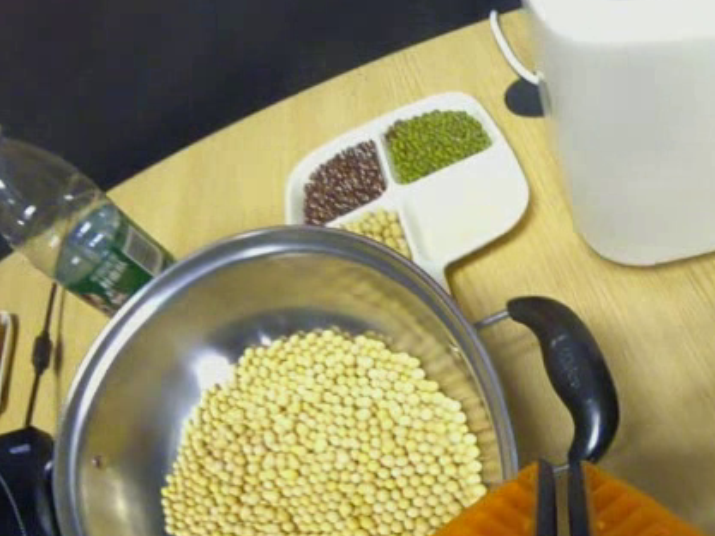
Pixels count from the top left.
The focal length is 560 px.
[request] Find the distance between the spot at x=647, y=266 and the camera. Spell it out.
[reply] two hundred forty millimetres
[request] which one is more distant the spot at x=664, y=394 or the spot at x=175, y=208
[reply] the spot at x=175, y=208
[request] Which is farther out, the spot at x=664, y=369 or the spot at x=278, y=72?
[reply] the spot at x=278, y=72
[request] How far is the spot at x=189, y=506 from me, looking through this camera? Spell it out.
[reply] two hundred eighty-four millimetres
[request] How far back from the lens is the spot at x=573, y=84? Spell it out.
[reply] one hundred sixty-one millimetres
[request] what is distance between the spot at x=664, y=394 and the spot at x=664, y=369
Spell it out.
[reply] fourteen millimetres
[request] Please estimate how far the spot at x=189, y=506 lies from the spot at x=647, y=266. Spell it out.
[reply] two hundred ninety-six millimetres
